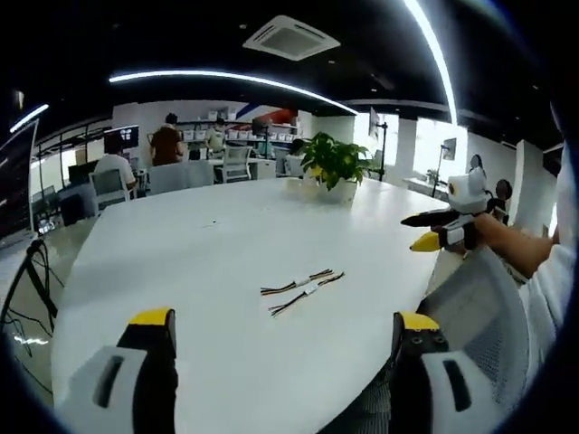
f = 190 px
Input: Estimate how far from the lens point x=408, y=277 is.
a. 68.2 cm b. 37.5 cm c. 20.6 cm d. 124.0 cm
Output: b. 37.5 cm
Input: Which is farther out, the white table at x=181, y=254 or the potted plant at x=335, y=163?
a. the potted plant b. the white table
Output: a. the potted plant
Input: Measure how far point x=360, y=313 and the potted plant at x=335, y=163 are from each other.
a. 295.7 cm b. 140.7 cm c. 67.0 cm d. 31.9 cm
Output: c. 67.0 cm
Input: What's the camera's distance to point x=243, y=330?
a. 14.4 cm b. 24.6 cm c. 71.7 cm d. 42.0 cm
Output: b. 24.6 cm
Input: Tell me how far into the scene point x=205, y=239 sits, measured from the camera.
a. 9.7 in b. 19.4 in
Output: b. 19.4 in
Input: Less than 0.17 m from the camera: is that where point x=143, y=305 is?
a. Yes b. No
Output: b. No
